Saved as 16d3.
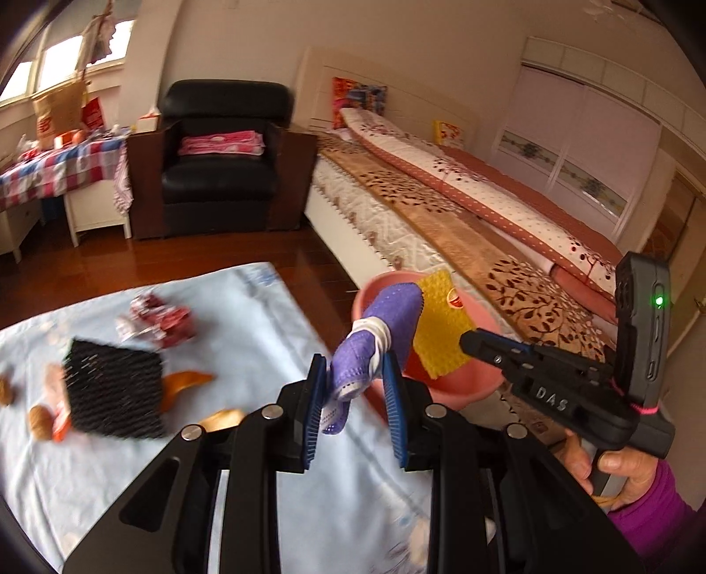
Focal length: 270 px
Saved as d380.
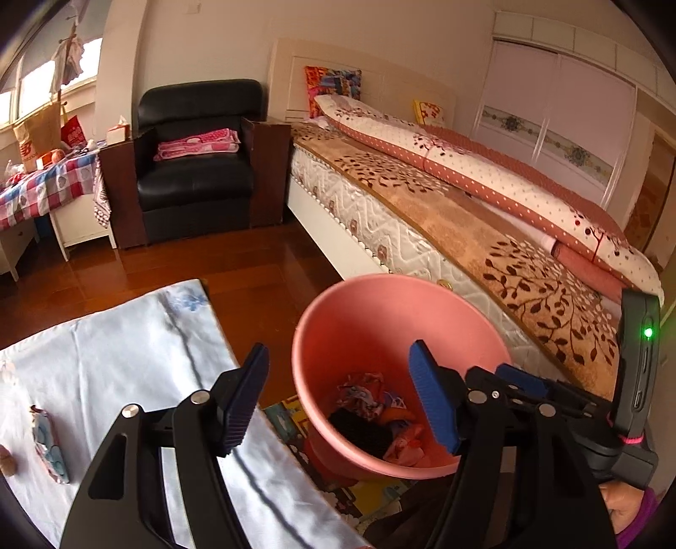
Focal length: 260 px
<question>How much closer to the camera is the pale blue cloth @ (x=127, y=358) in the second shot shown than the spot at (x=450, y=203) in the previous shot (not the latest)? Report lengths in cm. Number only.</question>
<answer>71.0</answer>
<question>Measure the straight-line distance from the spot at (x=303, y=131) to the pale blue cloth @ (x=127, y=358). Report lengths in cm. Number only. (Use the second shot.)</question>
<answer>130.4</answer>
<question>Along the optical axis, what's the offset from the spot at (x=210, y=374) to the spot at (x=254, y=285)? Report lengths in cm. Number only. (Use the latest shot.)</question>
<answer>80.1</answer>
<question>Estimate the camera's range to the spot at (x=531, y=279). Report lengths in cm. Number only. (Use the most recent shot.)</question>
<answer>40.5</answer>
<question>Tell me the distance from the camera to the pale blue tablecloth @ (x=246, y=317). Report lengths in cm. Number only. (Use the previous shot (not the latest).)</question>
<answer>30.0</answer>
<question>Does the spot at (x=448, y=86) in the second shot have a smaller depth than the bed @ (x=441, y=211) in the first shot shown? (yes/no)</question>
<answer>No</answer>
